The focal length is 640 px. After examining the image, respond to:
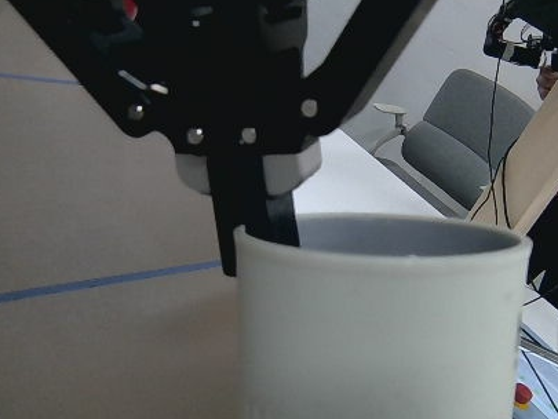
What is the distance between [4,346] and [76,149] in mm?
348

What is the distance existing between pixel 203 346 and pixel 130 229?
0.585ft

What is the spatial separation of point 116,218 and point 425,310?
56.0 centimetres

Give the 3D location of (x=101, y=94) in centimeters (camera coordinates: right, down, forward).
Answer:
(-6.3, -4.1, 23.3)

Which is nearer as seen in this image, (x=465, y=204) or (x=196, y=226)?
(x=196, y=226)

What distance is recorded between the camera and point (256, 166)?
22.7 cm

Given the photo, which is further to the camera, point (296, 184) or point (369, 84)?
point (296, 184)

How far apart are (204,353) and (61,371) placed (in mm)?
130

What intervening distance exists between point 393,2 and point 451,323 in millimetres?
101

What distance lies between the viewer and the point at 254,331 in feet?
0.733

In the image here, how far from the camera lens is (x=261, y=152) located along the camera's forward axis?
0.735 feet

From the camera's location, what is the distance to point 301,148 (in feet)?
0.719

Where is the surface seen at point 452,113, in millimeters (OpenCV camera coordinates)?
(679, -374, 2473)

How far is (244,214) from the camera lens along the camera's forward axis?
9.18 inches

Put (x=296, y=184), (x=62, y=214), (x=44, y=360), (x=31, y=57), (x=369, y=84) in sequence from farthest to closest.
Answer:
1. (x=31, y=57)
2. (x=62, y=214)
3. (x=44, y=360)
4. (x=296, y=184)
5. (x=369, y=84)

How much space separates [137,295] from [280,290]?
43.2 cm

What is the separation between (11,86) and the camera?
869 millimetres

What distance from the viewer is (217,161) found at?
23.1 cm

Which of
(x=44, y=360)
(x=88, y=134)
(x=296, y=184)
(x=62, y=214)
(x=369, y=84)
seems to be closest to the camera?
(x=369, y=84)

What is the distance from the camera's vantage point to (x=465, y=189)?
2335 mm

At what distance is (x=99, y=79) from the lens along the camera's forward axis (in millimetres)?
230

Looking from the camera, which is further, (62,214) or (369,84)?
(62,214)

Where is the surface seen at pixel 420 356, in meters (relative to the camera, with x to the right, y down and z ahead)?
(0.046, 0.047, 0.201)
